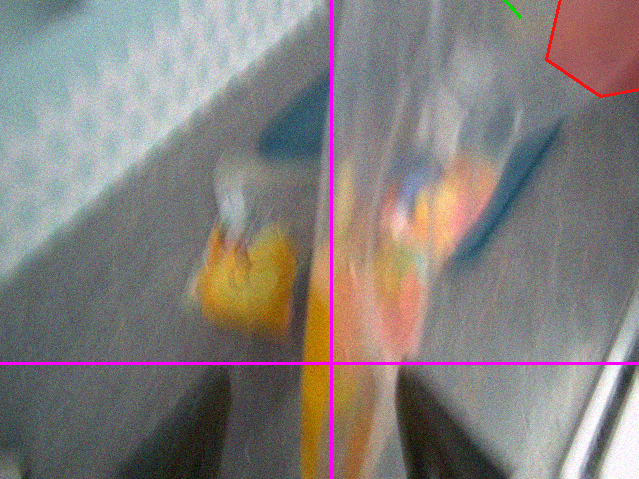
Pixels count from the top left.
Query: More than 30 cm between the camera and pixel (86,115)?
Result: yes
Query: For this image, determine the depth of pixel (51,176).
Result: 47 cm
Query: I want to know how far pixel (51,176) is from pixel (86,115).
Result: 12 cm
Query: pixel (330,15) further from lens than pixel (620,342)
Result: yes
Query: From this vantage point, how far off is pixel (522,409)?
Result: 24 cm
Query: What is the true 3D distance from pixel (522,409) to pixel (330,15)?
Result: 80 cm
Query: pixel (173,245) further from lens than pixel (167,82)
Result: no
